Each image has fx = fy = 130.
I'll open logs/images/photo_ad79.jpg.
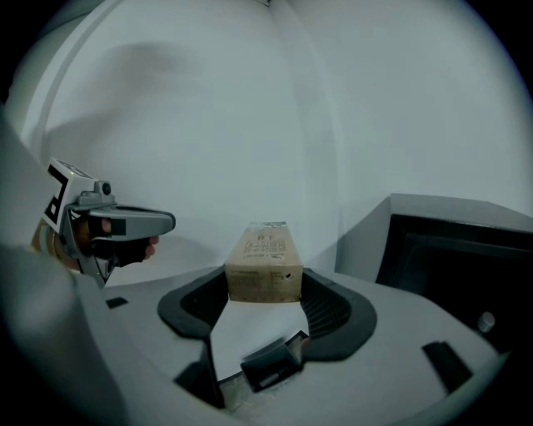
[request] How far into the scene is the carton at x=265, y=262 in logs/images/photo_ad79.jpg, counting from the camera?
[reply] about 3.1 inches
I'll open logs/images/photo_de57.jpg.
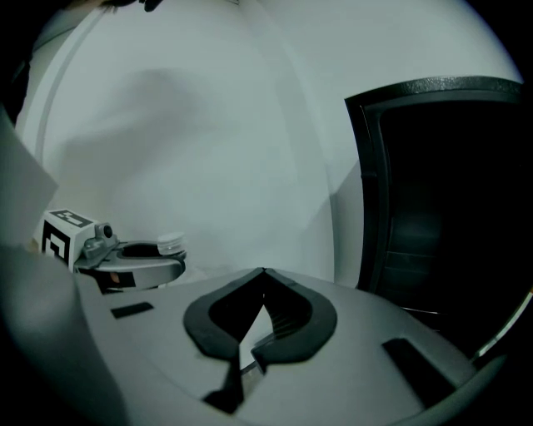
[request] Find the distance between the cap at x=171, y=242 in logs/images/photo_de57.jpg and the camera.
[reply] about 5.1 inches
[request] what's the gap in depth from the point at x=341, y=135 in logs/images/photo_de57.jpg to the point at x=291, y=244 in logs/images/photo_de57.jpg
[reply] about 6.0 inches
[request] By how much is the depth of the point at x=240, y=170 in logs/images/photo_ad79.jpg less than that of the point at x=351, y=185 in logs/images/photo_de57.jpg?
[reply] 3.3 inches
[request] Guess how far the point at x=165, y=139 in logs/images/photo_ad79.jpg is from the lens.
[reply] about 9.0 inches
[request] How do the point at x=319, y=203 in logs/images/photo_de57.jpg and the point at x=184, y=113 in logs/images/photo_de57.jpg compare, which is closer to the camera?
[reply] the point at x=184, y=113 in logs/images/photo_de57.jpg
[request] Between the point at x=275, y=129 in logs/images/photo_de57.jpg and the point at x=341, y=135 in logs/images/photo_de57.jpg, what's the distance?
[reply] about 10.8 inches
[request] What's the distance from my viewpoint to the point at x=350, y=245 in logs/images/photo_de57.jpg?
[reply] about 20.1 inches
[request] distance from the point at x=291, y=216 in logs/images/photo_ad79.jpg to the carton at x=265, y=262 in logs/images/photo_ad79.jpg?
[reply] about 17.3 inches
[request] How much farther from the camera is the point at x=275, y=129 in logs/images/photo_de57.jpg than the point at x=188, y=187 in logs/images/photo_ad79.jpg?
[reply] 8.4 inches
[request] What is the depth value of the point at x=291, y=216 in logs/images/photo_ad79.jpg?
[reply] about 19.9 inches
